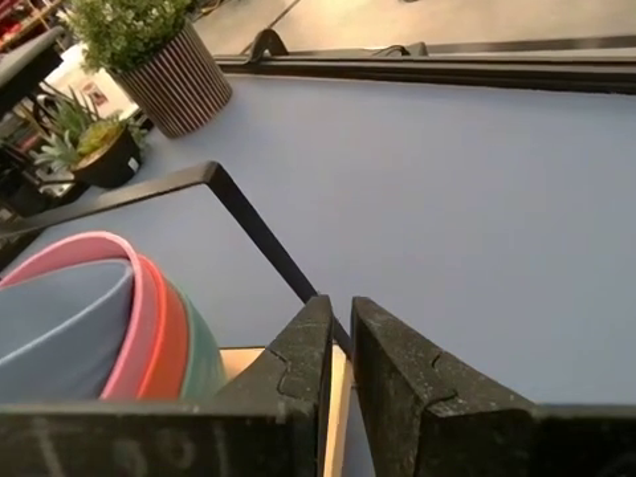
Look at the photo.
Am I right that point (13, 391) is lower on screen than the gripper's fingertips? yes
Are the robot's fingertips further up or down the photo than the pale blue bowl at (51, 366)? up
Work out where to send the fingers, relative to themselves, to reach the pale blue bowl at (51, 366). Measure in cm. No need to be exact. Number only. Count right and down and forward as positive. [-9, 3, 2]
